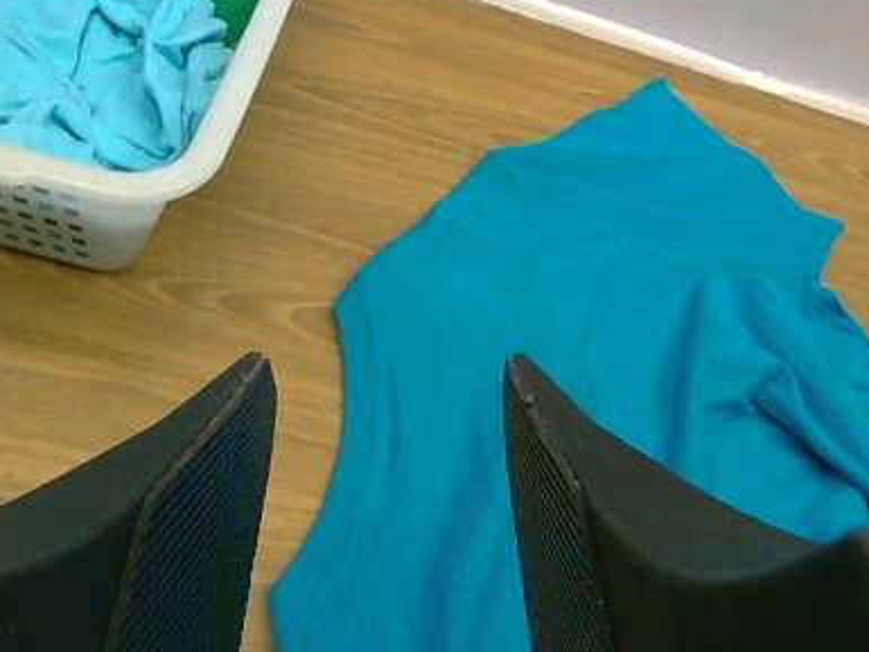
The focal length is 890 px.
Operator: Estimate the distance between the fingertips and the cloth located at (628,249).
Robot: 39.7 cm, roughly.
